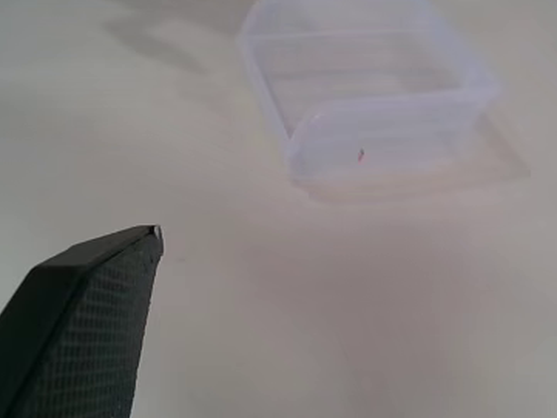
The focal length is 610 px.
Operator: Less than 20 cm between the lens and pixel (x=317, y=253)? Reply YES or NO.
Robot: NO
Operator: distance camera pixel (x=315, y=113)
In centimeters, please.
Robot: approximately 25.0 cm
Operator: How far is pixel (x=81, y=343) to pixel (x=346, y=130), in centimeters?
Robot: approximately 20.3 cm
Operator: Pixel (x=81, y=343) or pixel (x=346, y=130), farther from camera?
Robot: pixel (x=346, y=130)
